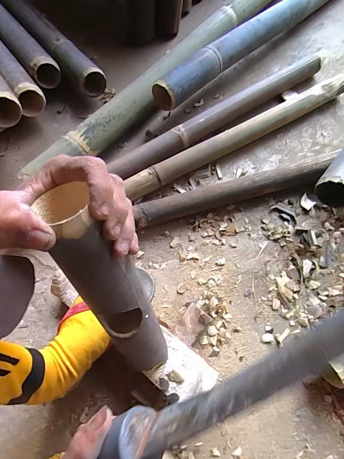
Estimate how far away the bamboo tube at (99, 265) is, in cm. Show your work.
Edge pixels: (49, 190), (159, 366)
Physical span ≈ 21.1 cm
Apparent span = √((159 − 49)² + (366 − 190)²) = 208 px
Focal length ≈ 260 px
Depth = focal length × physical span / apparent span = 260 × 21.1 / 208 = 26.4 cm
